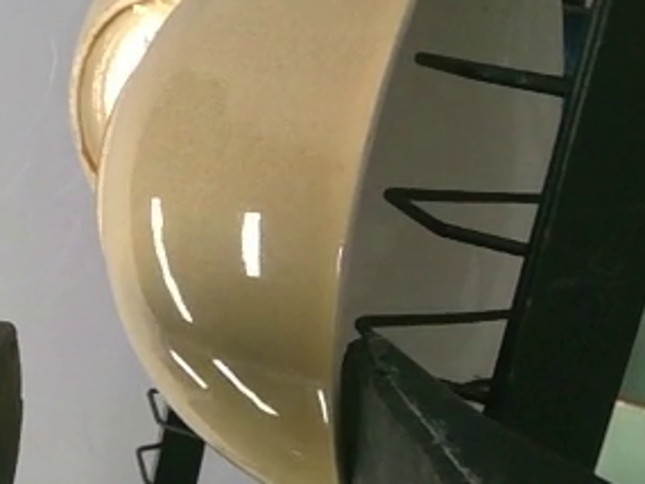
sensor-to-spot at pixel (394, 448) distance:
11 cm
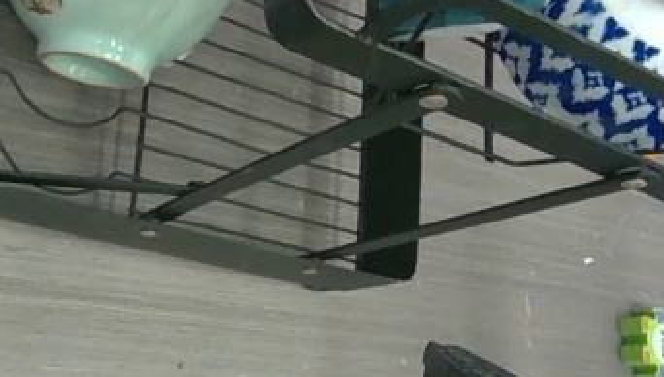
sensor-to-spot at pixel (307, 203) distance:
52 cm
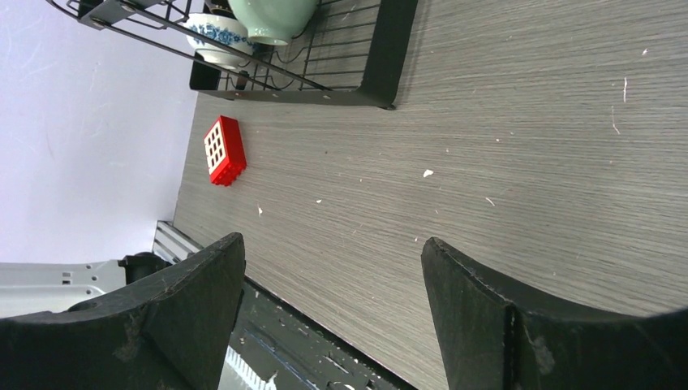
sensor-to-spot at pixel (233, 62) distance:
53 cm
